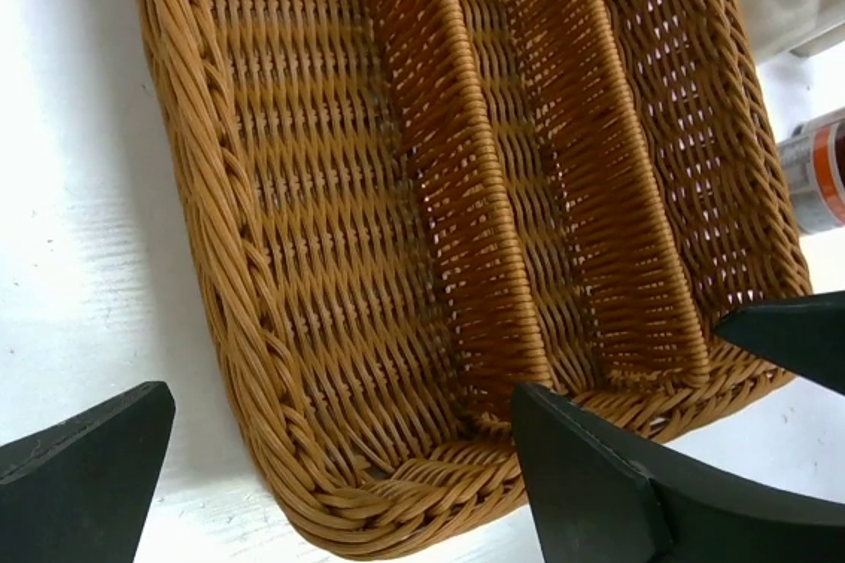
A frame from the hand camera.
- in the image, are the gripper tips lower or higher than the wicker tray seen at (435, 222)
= lower
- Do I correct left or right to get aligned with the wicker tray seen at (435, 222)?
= right
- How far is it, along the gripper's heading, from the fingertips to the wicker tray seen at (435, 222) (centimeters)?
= 10.8
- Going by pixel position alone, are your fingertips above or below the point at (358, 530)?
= above
